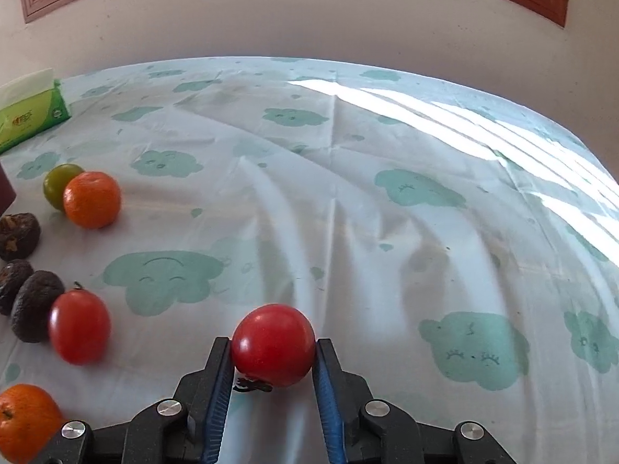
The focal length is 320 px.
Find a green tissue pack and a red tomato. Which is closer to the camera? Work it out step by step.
Green tissue pack: at (21, 118), depth ≈ 30.2 cm
Red tomato: at (274, 342), depth ≈ 10.5 cm
Compare the depths: 10.5 < 30.2
Closer to the camera: red tomato
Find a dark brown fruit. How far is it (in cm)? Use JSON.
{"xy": [38, 292], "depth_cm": 12.5}
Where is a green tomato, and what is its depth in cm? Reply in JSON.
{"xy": [61, 174], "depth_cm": 19.0}
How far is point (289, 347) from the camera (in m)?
0.105
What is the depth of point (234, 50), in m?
0.659
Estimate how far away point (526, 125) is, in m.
0.342
